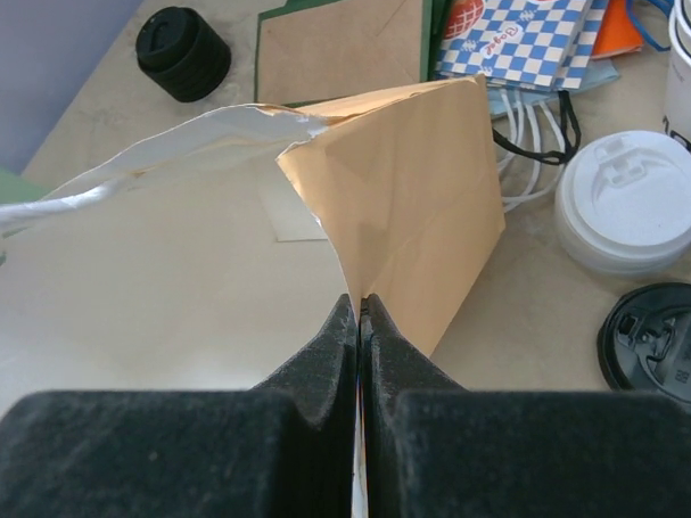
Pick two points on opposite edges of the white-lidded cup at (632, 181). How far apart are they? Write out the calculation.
Physical span ≈ 9.4 cm
Edge pixels: (632, 131), (632, 274)
Apparent span = 274 − 131 = 143 px
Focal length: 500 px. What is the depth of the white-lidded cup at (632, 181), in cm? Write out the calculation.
Depth = focal length × physical span ÷ apparent span = 500 × 9.4 ÷ 143 = 32.9 cm
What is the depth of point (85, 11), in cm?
66.3
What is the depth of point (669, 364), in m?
0.298
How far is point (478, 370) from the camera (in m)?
0.357
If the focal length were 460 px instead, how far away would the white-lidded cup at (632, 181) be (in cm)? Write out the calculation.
Depth = focal length × physical span ÷ apparent span = 460 × 9.4 ÷ 143 = 30.2 cm
